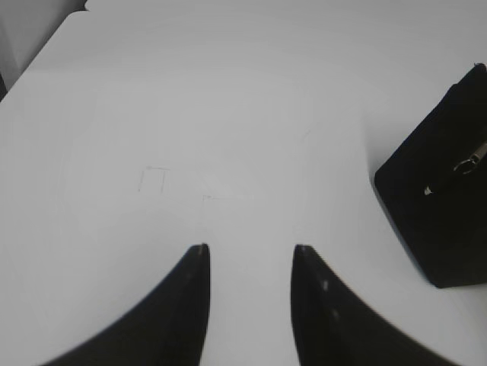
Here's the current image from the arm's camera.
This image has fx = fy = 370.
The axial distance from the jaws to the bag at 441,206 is 17.4 cm.
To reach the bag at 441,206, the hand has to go right.
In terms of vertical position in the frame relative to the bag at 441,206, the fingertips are further down.
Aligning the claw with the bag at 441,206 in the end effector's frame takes 15.5 cm right and 5.9 cm down.
